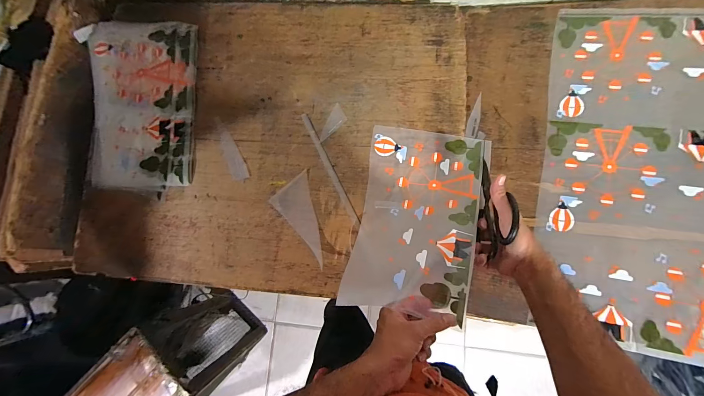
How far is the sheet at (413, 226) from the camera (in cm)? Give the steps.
Edges: (416, 129), (383, 306)
Physical span ≈ 31.0 cm
Apparent span = √((416 − 383)² + (306 − 129)²) = 180 px
Focal length ≈ 300 px
Depth = focal length × physical span ÷ apparent span = 300 × 31.0 ÷ 180 = 51.7 cm
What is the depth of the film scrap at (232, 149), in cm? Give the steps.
Edges: (217, 119), (247, 179)
Physical span ≈ 13.6 cm
Apparent span = √((247 − 217)² + (179 − 119)²) = 67 px
Depth = focal length × physical span ÷ apparent span = 300 × 13.6 ÷ 67 = 60.9 cm
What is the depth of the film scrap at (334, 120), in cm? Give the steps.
Edges: (339, 104), (320, 141)
Physical span ≈ 8.5 cm
Apparent span = √((339 − 320)² + (141 − 104)²) = 42 px
Depth = focal length × physical span ÷ apparent span = 300 × 8.5 ÷ 42 = 60.7 cm
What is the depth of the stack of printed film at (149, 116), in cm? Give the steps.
Edges: (142, 23), (140, 190)
Physical span ≈ 36.0 cm
Apparent span = √((142 − 140)² + (190 − 23)²) = 167 px
Depth = focal length × physical span ÷ apparent span = 300 × 36.0 ÷ 167 = 64.7 cm
